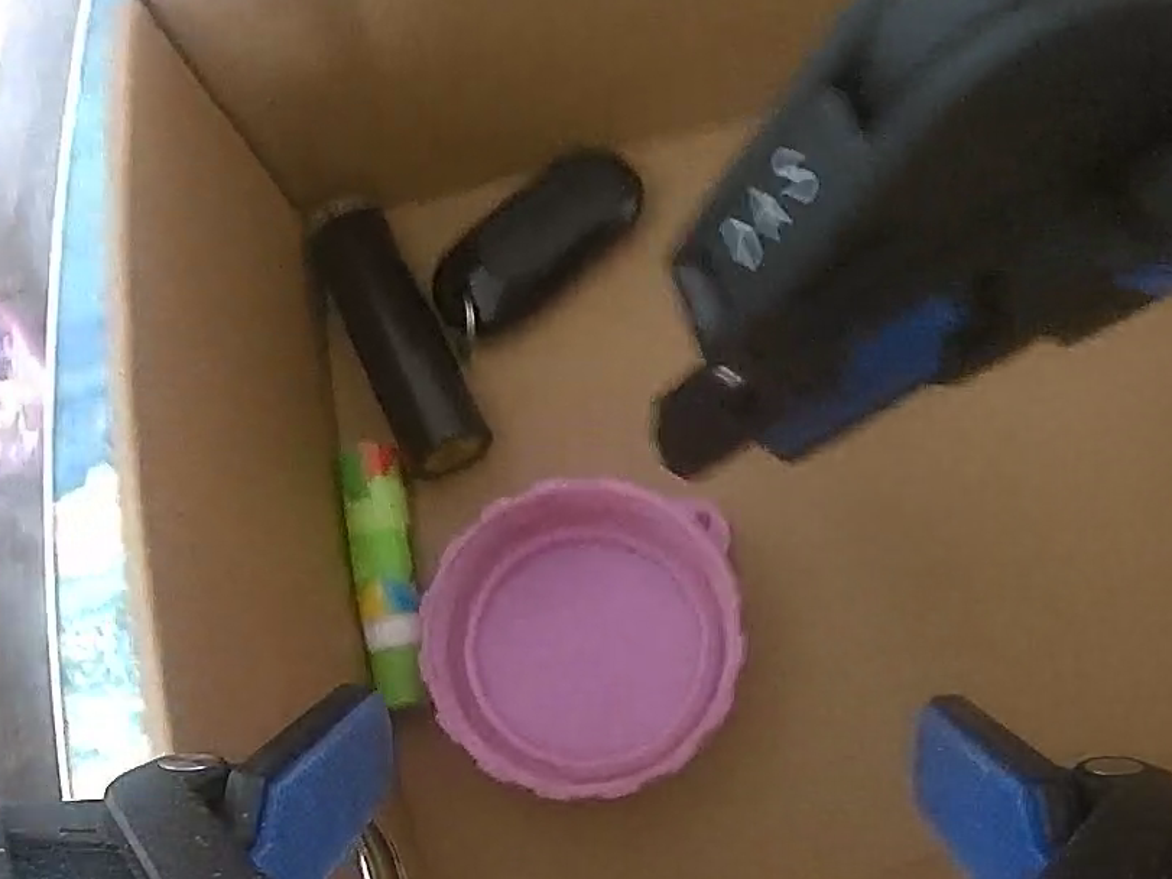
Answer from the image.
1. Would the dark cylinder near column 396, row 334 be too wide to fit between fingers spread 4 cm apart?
nope
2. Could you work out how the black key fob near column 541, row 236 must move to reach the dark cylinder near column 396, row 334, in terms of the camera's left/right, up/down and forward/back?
left by 3.2 cm; down by 2.4 cm; back by 0.9 cm
